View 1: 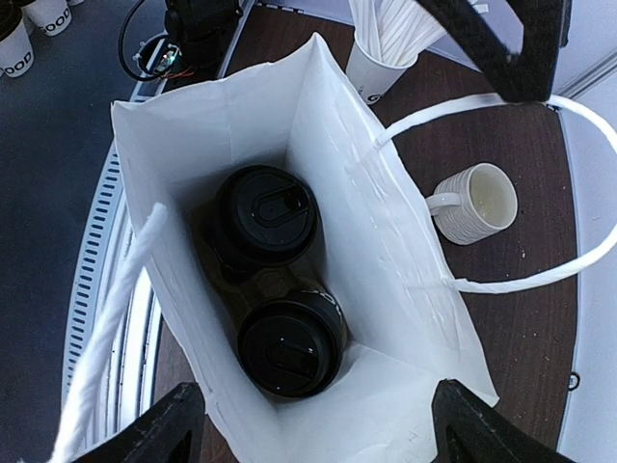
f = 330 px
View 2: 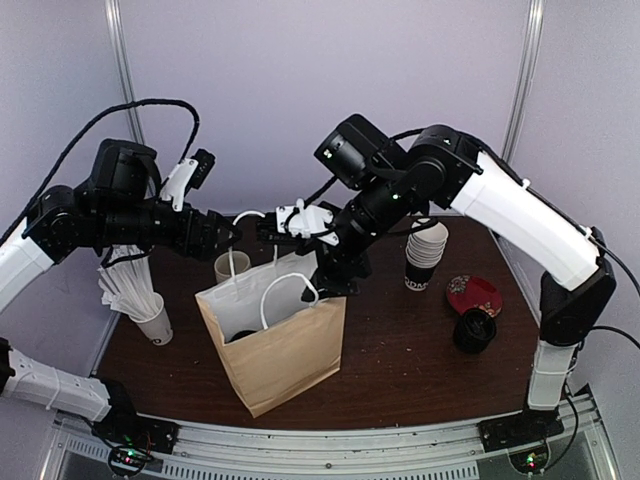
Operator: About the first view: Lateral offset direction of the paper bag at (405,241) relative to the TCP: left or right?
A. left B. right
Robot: B
